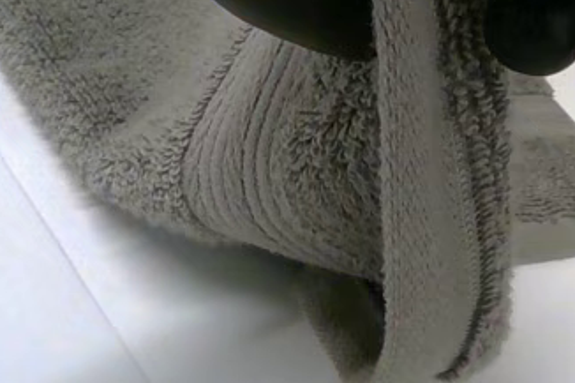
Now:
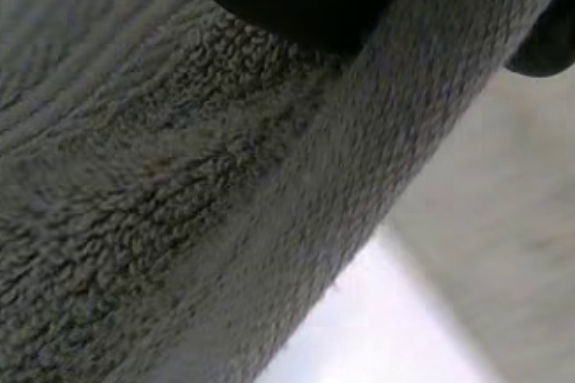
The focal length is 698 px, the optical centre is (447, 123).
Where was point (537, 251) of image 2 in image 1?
out of view
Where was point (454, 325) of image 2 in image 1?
out of view
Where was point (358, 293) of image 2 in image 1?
out of view
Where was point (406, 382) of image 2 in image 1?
out of view
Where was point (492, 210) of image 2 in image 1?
out of view
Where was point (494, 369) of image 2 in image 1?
out of view
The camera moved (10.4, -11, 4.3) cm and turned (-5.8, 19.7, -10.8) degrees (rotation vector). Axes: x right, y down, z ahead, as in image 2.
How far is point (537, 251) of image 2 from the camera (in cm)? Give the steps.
Same point in image 1: out of view, so can't triangulate
Depth: about 56.8 cm
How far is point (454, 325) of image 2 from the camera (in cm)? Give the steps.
Same point in image 1: out of view, so can't triangulate
Depth: about 59.6 cm
